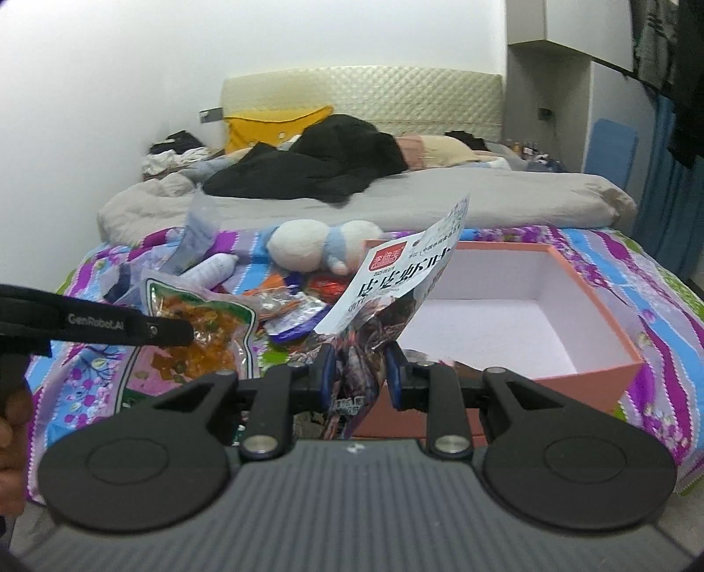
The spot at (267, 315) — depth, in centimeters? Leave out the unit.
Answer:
50.6
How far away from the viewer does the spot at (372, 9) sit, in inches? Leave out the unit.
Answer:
61.8
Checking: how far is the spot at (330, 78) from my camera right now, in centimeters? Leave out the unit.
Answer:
174.2
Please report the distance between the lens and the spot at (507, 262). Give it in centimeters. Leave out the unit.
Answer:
53.2
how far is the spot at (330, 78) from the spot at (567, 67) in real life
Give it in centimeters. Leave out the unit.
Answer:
155.8
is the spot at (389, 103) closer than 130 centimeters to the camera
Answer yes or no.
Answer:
no
